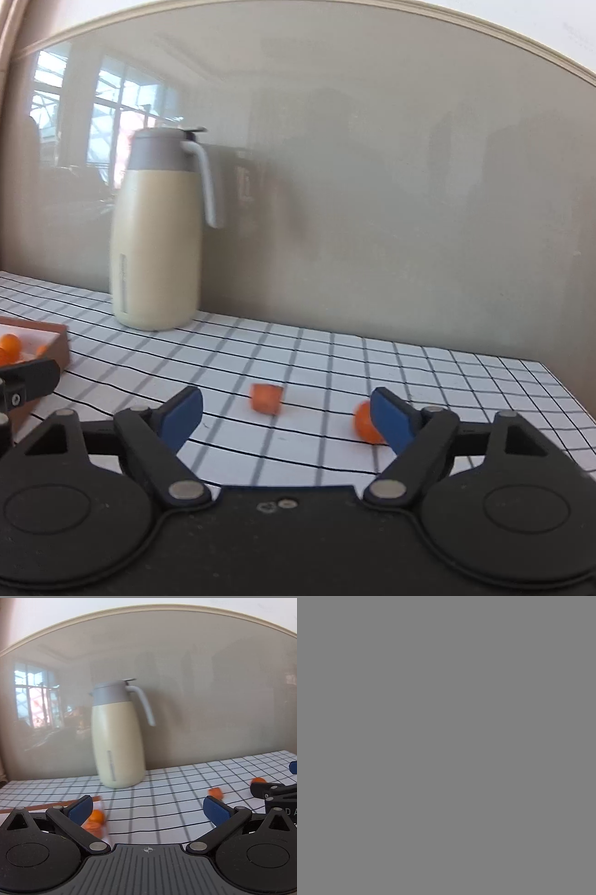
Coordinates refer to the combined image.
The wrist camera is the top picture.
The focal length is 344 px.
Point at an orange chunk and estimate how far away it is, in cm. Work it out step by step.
Pixel: (267, 398)
Edge pixels: (248, 396), (281, 402)
Size in pixels = √((281 - 248)² + (402 - 396)²) = 34 px
True size ≈ 3.1 cm
Distance from the camera = focal length × true size / size in pixels = 344 × 3.1 / 34 = 31.4 cm
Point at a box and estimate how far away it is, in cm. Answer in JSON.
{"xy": [61, 342], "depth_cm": 31.2}
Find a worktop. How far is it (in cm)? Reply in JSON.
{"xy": [457, 381], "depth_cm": 41.6}
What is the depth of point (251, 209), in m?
0.52
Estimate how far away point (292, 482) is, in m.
0.24
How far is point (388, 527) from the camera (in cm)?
4.7
